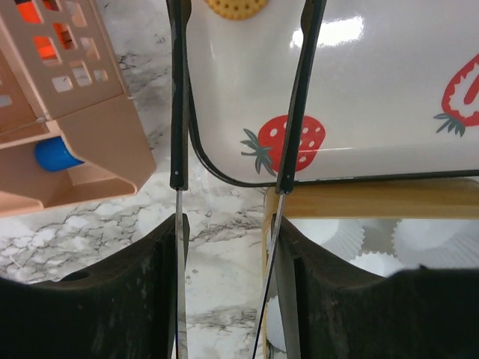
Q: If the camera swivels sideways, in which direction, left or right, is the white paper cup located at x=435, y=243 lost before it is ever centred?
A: left
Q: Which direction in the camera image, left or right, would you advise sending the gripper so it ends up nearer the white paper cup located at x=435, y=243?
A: right
